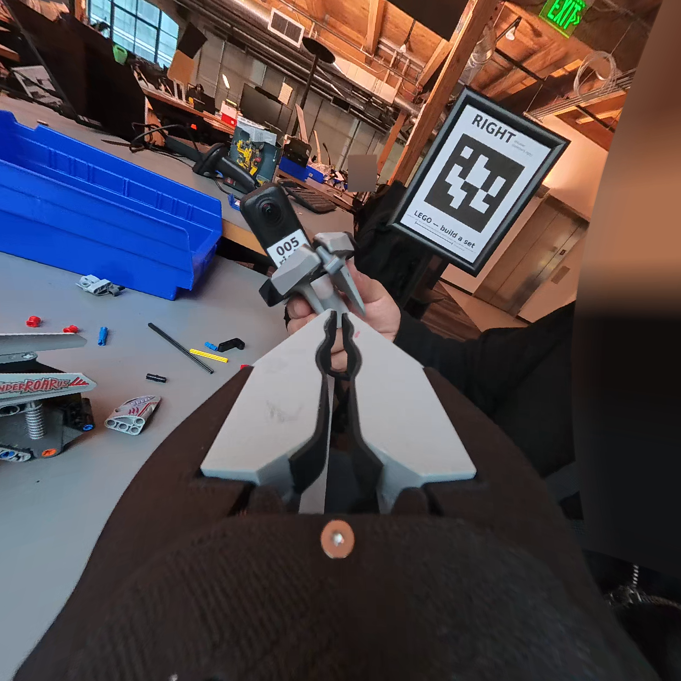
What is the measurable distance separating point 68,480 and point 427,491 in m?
0.228

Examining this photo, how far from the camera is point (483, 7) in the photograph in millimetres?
2699

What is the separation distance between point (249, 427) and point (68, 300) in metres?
0.348

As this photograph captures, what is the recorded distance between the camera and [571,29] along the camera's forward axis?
276.2 centimetres

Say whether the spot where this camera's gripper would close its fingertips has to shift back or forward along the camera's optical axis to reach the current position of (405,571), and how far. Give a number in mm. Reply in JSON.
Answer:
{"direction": "back", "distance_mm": 106}

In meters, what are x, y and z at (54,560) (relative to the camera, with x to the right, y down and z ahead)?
(-0.149, 0.115, 0.149)

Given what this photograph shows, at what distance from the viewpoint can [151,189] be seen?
0.459 meters

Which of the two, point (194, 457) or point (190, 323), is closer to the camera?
point (194, 457)

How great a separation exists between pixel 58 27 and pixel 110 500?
3.357ft

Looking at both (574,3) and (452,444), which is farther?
(574,3)

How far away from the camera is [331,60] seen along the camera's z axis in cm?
323.3

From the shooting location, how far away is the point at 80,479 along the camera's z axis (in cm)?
18.1

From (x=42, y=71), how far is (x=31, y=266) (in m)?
3.211

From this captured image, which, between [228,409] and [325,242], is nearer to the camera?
[228,409]

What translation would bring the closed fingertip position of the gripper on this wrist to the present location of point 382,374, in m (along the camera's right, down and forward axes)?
(0.014, 0.026, -0.060)

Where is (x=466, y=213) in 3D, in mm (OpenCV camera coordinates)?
(289, -290, 652)

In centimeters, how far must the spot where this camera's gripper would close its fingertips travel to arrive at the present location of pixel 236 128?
82.1

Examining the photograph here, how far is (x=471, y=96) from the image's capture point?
59.4 cm

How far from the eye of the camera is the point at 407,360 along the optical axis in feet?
0.321

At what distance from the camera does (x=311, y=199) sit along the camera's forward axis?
111.8 cm

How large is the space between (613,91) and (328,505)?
15.919 ft

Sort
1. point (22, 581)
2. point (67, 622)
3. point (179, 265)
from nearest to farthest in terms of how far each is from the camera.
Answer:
point (67, 622), point (22, 581), point (179, 265)

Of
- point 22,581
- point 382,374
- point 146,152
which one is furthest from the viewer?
point 146,152

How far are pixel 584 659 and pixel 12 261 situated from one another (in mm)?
491

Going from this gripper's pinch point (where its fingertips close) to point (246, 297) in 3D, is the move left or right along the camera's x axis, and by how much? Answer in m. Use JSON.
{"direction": "left", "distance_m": 0.154}

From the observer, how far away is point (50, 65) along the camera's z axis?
57.3 cm

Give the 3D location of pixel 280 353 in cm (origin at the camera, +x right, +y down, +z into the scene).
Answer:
(-2.1, 0.5, 10.1)
